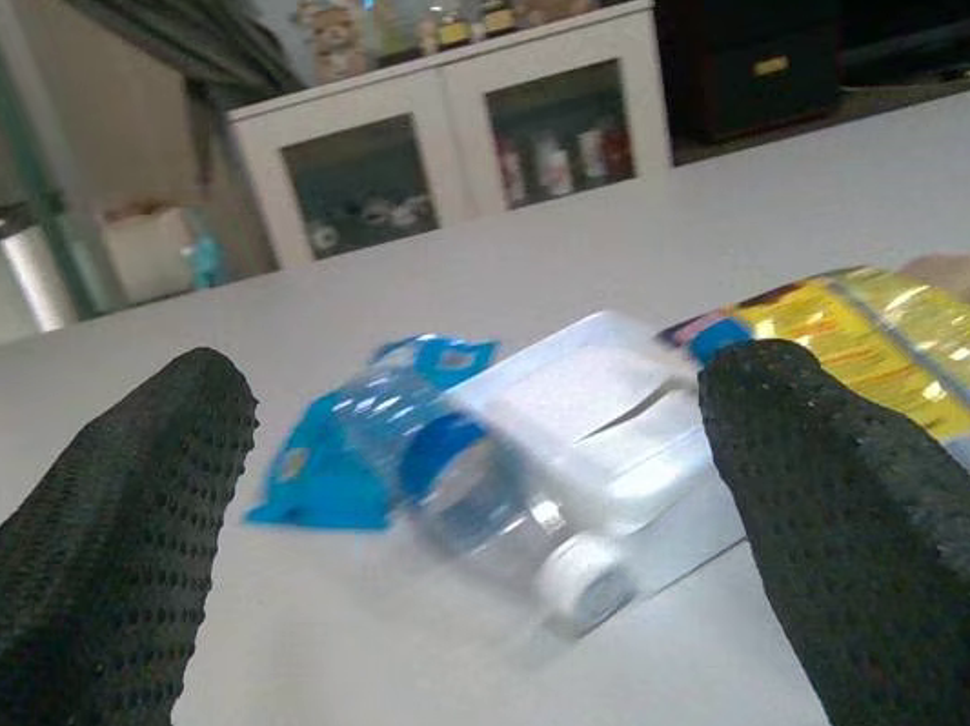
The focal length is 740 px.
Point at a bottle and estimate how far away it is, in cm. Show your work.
Location: (468, 490)
Edge pixels: (437, 544), (525, 456)
Size in pixels = √((525 − 437)² + (544 − 456)²) = 124 px
Real size ≈ 5.1 cm
Distance = focal length × real size ÷ size in pixels = 740 × 5.1 ÷ 124 = 30.4 cm
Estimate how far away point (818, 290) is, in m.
0.28
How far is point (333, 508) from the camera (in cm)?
34.4
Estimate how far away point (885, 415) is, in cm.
7.8
